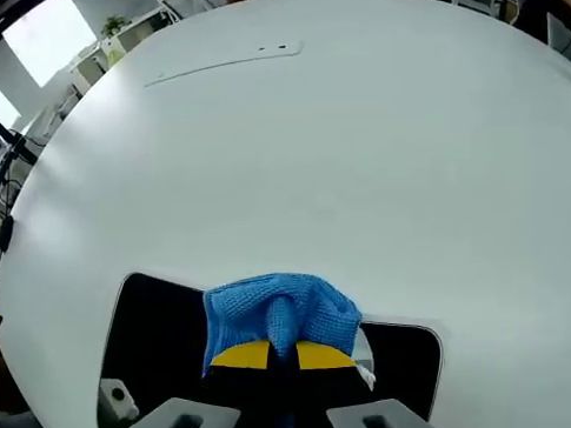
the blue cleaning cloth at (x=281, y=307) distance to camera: 104 mm
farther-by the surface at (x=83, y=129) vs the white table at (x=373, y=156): 190 mm
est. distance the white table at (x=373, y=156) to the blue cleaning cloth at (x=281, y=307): 136 mm
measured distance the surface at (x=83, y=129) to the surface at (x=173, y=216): 421 mm
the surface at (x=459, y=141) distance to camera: 176 mm
